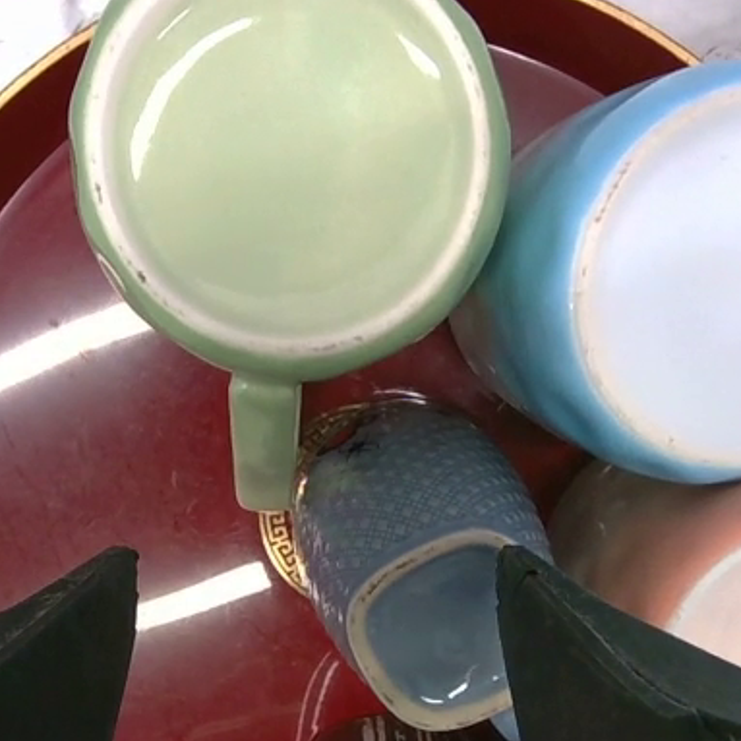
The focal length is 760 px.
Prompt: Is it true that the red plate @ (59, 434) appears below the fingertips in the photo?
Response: No.

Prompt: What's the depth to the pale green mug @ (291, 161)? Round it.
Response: Around 0.13 m.

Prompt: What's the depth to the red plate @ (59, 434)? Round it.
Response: Around 0.23 m.

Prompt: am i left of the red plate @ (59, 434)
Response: No.

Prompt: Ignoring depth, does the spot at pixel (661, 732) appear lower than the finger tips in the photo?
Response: Yes.

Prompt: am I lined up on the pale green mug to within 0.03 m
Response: No.

